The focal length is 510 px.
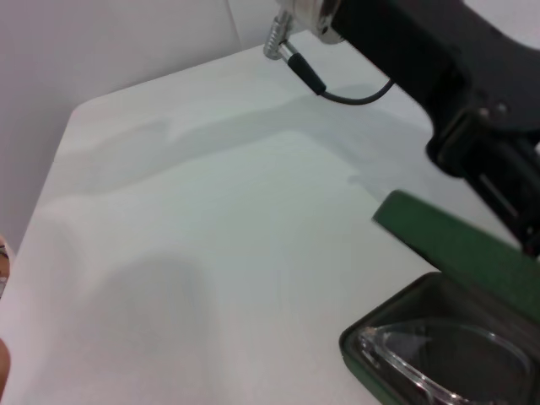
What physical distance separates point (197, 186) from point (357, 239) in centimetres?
15.4

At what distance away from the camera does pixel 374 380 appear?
0.227 meters

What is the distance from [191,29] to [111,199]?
0.924ft

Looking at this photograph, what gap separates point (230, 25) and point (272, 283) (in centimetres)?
42.2

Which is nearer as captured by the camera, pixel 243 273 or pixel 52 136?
pixel 243 273

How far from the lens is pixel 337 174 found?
15.02 inches

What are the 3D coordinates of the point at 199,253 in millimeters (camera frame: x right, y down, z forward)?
(-51, 33, 344)

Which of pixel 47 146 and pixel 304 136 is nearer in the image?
pixel 304 136

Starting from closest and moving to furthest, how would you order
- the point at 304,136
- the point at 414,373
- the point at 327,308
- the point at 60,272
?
the point at 414,373, the point at 327,308, the point at 60,272, the point at 304,136

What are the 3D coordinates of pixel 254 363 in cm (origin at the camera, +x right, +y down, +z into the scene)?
(-1.1, 8.1, 26.2)

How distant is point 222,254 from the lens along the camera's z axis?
337mm

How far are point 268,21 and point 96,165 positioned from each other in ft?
0.964

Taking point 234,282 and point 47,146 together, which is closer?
point 234,282

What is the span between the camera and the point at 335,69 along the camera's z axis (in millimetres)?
535

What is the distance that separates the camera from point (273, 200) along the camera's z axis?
1.226 ft

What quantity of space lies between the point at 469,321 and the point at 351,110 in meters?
0.263

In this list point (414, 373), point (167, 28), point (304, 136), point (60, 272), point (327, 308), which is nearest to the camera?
point (414, 373)

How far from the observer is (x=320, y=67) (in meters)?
0.548

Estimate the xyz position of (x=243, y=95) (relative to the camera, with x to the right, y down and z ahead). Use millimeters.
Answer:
(-34, -115, 538)

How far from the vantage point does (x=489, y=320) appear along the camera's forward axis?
0.745ft

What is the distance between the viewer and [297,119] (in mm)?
467

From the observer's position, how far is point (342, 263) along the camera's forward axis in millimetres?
305

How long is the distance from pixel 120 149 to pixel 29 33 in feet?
0.641
